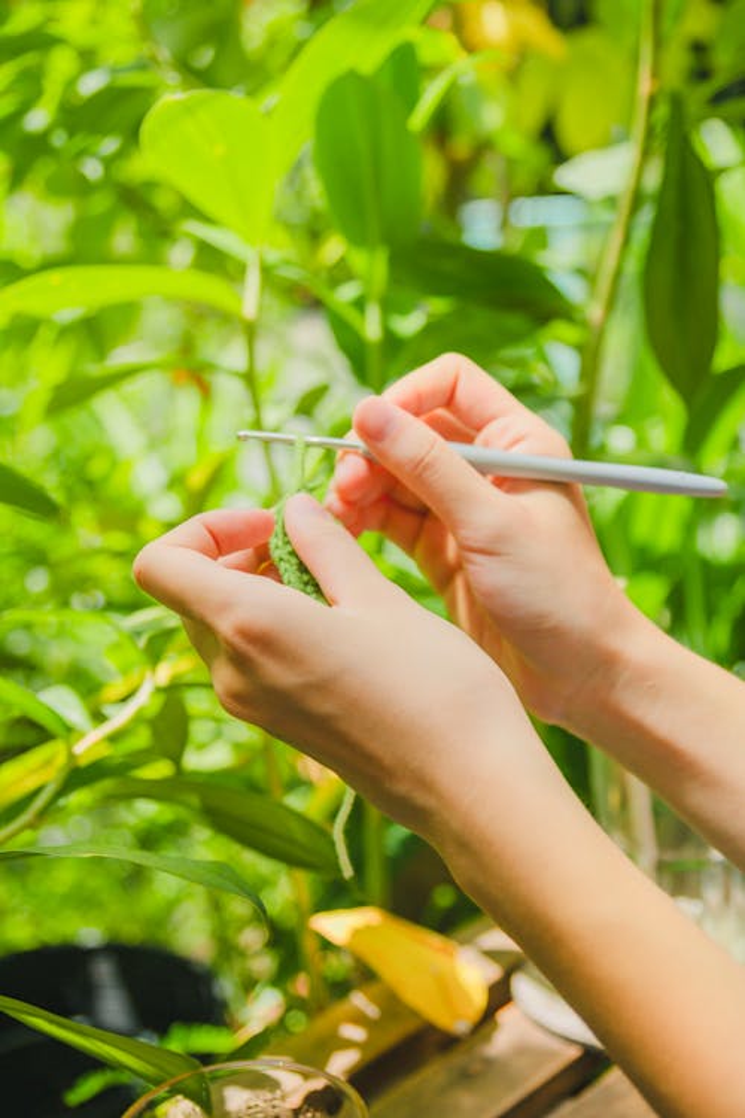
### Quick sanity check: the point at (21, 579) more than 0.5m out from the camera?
Yes.

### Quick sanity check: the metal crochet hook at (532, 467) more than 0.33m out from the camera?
Yes.

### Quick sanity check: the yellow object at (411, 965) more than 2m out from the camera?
No.

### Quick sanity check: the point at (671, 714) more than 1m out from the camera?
No.

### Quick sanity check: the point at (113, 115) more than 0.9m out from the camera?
No.

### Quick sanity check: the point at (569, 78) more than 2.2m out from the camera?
No.

